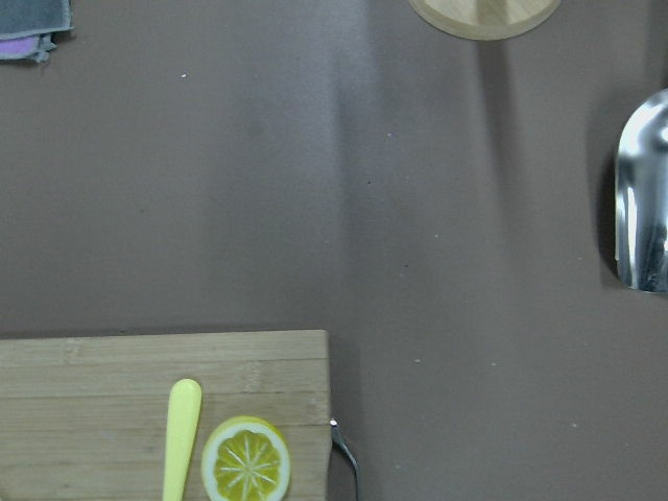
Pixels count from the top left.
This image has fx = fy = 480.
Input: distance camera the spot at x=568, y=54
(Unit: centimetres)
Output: Approx. 40.4 cm.
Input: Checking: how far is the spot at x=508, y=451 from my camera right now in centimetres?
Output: Approx. 34.1 cm.
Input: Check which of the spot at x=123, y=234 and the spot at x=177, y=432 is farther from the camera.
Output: The spot at x=123, y=234.
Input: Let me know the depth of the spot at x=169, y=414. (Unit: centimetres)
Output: Approx. 33.2 cm.
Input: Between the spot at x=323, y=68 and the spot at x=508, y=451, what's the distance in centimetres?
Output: Approx. 33.2 cm.
